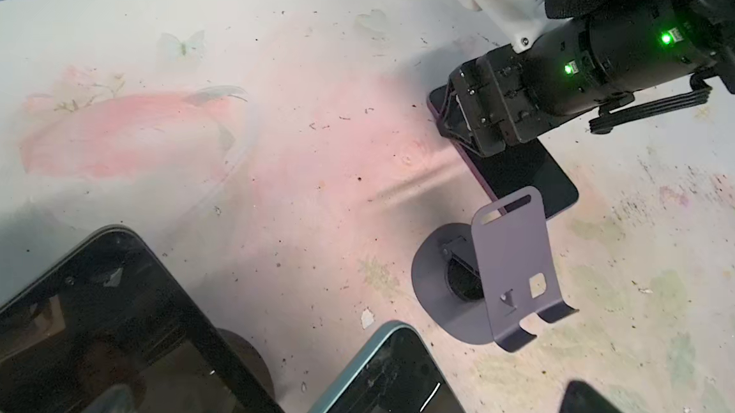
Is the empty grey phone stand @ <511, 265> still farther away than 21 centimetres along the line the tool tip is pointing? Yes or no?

no

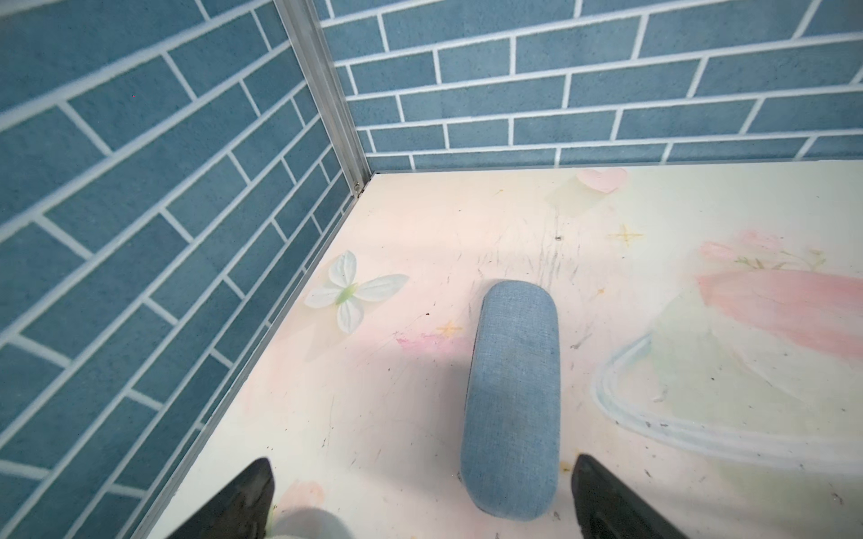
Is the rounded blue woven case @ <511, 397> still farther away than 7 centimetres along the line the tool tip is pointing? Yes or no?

yes

